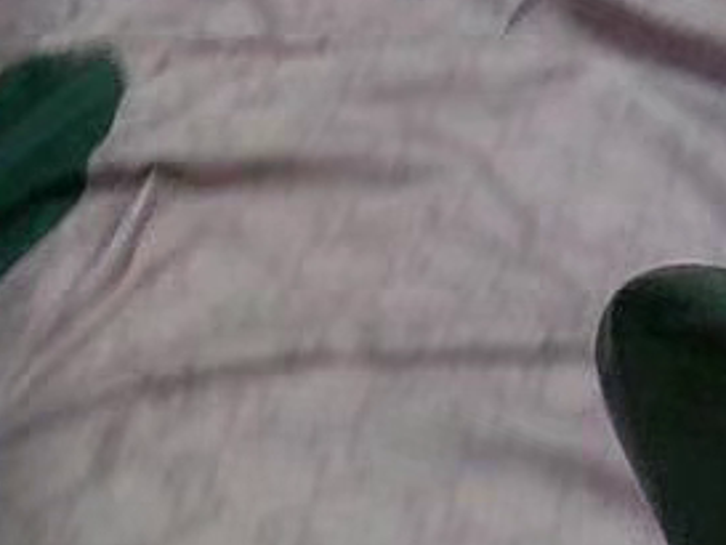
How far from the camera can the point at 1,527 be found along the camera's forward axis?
25.1cm

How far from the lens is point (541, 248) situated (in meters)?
0.324

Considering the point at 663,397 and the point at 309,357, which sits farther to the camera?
the point at 309,357

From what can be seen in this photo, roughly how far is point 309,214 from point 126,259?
5.5 centimetres

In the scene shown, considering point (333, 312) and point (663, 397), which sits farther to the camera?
point (333, 312)

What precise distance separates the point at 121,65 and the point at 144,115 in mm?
31

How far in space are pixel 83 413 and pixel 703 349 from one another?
205mm

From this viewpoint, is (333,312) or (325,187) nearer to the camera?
(333,312)

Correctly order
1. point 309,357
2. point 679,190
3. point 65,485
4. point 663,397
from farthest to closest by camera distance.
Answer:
1. point 679,190
2. point 309,357
3. point 65,485
4. point 663,397

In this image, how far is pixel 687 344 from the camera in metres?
0.091

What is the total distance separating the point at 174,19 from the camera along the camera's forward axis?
0.365 metres

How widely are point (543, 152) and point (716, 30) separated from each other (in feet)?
0.351

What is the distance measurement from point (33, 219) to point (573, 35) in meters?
0.204

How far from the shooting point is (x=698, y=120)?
375mm

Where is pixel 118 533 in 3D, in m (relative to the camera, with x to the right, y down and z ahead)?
(-0.056, 0.060, 0.243)

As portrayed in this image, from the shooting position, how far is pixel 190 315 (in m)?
0.286

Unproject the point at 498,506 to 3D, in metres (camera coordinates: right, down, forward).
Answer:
(0.031, 0.055, 0.260)

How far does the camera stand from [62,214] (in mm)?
311

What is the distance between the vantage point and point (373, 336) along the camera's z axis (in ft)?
0.939

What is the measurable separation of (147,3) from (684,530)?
31.7 cm

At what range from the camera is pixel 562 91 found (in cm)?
36.9

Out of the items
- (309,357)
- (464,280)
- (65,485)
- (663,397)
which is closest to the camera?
(663,397)

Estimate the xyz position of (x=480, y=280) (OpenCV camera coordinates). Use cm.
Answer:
(3.2, 0.2, 30.9)
